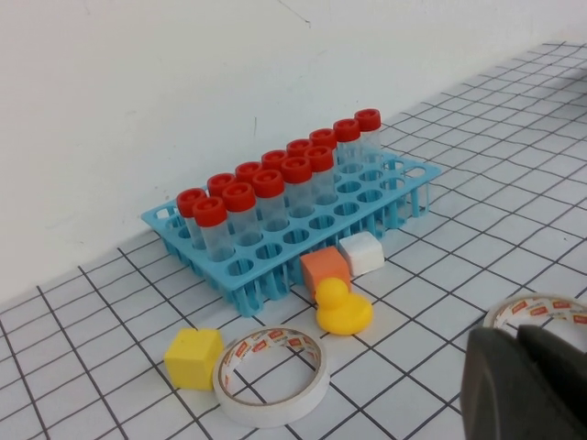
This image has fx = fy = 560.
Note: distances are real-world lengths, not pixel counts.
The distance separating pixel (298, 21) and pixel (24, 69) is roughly 325 mm.
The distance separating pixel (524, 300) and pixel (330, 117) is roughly 411 mm.
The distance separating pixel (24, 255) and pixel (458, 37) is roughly 705 mm.
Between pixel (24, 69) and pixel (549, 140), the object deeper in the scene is pixel (549, 140).
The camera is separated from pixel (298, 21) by 694 mm.
